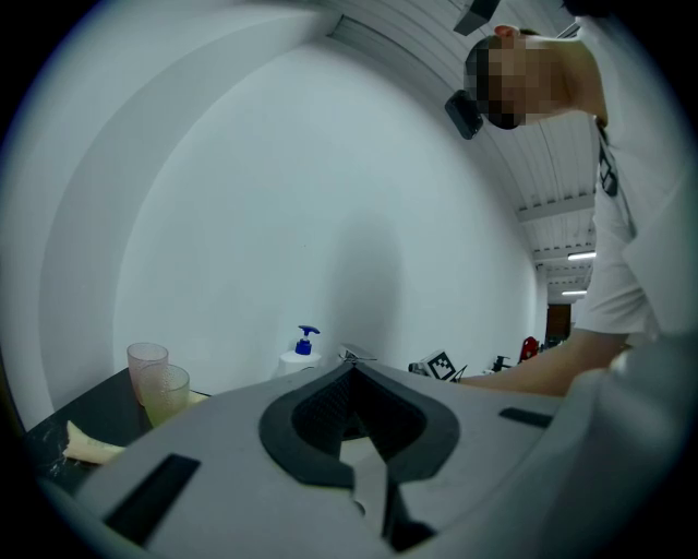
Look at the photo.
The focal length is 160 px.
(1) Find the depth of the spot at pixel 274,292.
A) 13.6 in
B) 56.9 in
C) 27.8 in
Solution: A) 13.6 in
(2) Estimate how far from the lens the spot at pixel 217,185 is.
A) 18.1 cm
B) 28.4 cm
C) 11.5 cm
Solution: B) 28.4 cm
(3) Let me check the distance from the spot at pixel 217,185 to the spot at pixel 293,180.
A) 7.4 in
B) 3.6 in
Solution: A) 7.4 in
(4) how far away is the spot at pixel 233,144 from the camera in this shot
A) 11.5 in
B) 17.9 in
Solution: A) 11.5 in
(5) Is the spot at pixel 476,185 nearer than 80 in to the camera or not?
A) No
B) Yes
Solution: B) Yes
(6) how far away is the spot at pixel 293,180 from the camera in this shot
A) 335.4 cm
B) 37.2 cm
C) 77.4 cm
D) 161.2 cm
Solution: B) 37.2 cm
